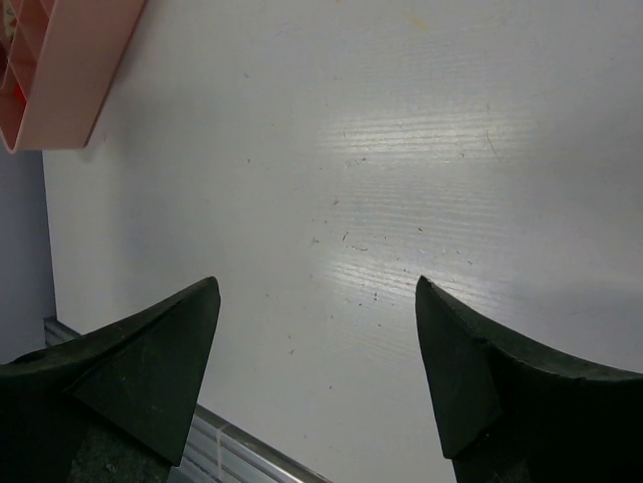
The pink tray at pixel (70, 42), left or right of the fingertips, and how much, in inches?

Left by 10.7 in.

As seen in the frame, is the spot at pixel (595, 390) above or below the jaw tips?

Below.

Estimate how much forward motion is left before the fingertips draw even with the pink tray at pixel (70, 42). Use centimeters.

34.2 cm.

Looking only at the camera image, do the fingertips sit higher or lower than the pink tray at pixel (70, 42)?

Lower.

